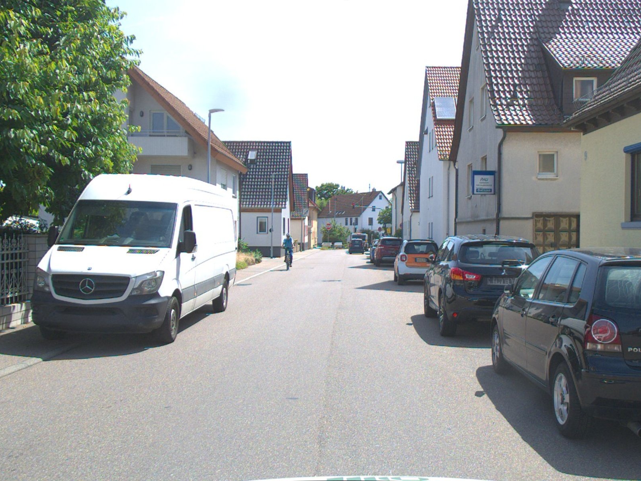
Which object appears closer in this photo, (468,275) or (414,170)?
(468,275)

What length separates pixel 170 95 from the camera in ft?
131

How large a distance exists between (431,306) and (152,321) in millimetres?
5868

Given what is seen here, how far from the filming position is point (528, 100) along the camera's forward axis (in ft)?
71.9

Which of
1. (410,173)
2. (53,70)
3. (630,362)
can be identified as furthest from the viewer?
(410,173)

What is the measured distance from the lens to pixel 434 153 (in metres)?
39.1

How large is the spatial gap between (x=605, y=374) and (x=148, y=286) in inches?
260

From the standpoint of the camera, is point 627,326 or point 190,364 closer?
point 627,326

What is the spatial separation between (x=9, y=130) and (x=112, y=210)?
6.42 ft

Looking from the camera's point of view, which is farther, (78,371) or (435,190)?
(435,190)

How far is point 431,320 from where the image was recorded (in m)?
12.4

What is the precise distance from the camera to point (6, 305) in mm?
11114

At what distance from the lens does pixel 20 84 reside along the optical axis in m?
8.38

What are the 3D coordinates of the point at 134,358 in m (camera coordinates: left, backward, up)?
(2.48, -8.75, -1.51)

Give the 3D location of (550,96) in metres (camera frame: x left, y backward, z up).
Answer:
(-7.95, -22.11, 4.75)

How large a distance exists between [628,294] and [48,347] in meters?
7.69

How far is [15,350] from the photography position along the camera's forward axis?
9138mm

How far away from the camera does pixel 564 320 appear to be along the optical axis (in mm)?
5333

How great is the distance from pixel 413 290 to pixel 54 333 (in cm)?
1245

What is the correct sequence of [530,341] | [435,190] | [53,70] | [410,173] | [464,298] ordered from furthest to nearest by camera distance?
[410,173]
[435,190]
[464,298]
[53,70]
[530,341]

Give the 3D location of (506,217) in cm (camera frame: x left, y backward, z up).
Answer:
(-622, -2139, 73)

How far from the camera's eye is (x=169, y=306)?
957cm

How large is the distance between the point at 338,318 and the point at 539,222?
13.3 m
